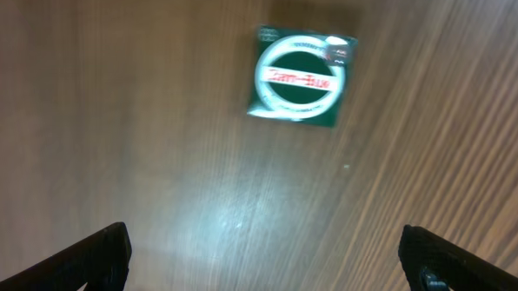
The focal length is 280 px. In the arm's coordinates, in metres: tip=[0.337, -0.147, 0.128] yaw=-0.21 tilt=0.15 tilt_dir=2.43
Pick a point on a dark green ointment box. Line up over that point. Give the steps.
Dark green ointment box: pixel (304, 57)
Going straight down, the gripper lands at: (293, 125)
Gap right in the picture ≈ 0.005 m
Gap up in the picture ≈ 0.047 m
Picture right, in the arm's axes = (cos(yaw), sin(yaw)) = (cos(-0.21), sin(-0.21)) = (0.978, -0.208)
Picture up, in the arm's axes = (-sin(yaw), cos(yaw)) = (0.208, 0.978)
Move = gap right × picture right + gap up × picture up = 0.005 × (0.978, -0.208) + 0.047 × (0.208, 0.978) = (0.015, 0.045) m
New position = tip + move = (0.337, -0.147) + (0.015, 0.045) = (0.352, -0.102) m
Distance to move = √(0.015² + 0.045²) = 0.047 m
Lined up before the move (within 0.02 m)? 0.047 ≥ 0.02, so no
